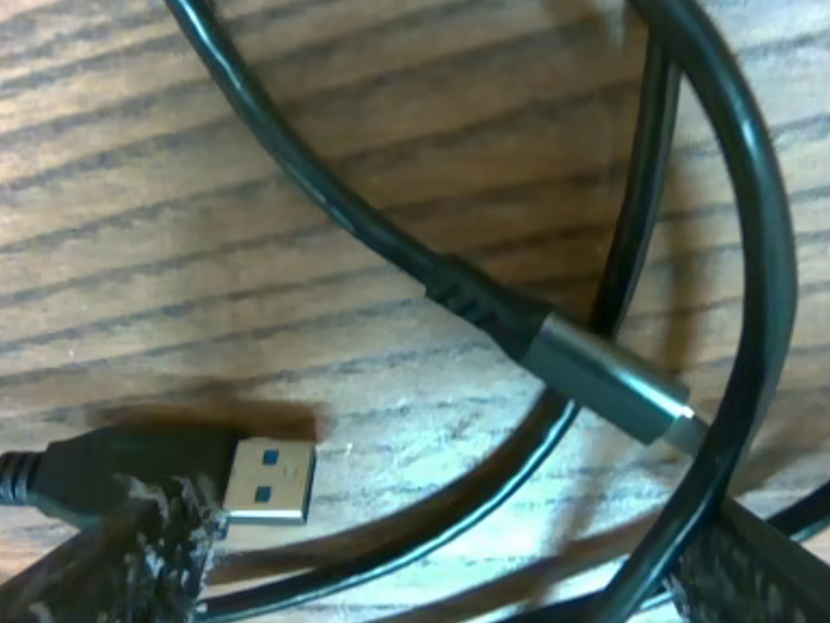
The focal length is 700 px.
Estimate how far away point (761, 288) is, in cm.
8.4
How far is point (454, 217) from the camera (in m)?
0.099
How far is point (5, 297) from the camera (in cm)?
11.0
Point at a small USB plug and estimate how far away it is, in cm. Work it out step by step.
Position in the image: (275, 464)
Endpoints: (265, 523), (273, 439)
Span in pixels = sqrt((273 - 265)**2 + (523 - 439)**2) = 84 px
Real span ~ 1.2 cm
Depth = focal length * real span / span in pixels = 700 * 1.2 / 84 = 10.0 cm
